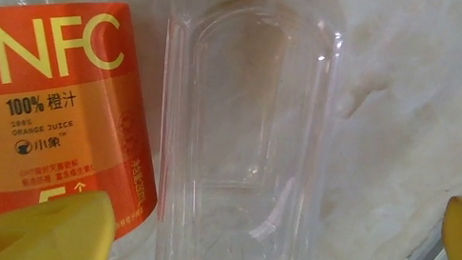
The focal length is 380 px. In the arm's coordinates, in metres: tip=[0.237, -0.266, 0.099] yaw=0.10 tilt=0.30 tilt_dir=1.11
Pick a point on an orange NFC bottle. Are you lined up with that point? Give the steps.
Orange NFC bottle: pixel (64, 111)
Where the gripper would land: (249, 114)
Offset right in the image ~ -0.058 m
Offset up in the image ~ 0.021 m
Image right, in the arm's axes = (cos(yaw), sin(yaw)) = (cos(0.10), sin(0.10)) = (0.995, 0.100)
Image up, in the arm's axes = (-sin(yaw), cos(yaw)) = (-0.100, 0.995)
Move = offset right * image right + offset up * image up = -0.058 * (0.995, 0.100) + 0.021 * (-0.100, 0.995) = (-0.060, 0.015) m
New position = tip + move = (0.237, -0.266) + (-0.060, 0.015) = (0.177, -0.251) m
Length of the move = sqrt((-0.060)**2 + 0.015**2) = 0.062 m
Lined up (within 0.02 m)? 0.062 >= 0.02, so no
